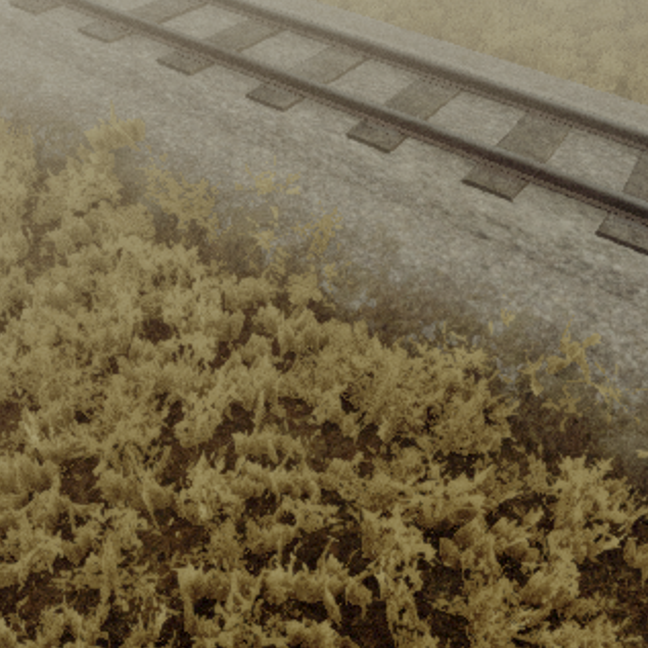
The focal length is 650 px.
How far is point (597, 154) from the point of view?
7565 millimetres

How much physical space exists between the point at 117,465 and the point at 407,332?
2696 millimetres

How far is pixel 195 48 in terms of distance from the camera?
8287mm

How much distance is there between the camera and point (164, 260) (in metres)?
5.86

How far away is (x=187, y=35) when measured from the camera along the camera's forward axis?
8.27 meters

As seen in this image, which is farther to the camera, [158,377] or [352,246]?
[352,246]

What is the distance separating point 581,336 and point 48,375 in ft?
14.2

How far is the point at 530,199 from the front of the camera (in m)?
6.74

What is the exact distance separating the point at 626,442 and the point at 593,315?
115cm

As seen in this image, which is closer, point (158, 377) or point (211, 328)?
point (158, 377)

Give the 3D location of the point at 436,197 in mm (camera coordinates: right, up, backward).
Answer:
(1130, 1295, -6694)

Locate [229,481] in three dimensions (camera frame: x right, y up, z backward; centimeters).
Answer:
(-68, -113, -469)

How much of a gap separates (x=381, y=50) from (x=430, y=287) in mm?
4221

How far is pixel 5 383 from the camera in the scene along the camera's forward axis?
15.7 feet

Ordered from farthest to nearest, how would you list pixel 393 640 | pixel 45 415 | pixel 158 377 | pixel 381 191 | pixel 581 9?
pixel 581 9
pixel 381 191
pixel 158 377
pixel 45 415
pixel 393 640

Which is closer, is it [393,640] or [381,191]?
[393,640]

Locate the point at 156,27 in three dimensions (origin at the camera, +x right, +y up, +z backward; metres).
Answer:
(-2.20, 3.87, -8.39)

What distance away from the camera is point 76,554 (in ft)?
13.9

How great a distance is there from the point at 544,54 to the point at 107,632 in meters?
9.62

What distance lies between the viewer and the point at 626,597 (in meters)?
4.59

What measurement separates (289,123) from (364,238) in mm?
1981

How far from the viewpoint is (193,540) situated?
14.8 feet

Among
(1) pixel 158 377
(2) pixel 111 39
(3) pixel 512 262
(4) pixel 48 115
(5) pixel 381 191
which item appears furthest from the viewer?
(2) pixel 111 39
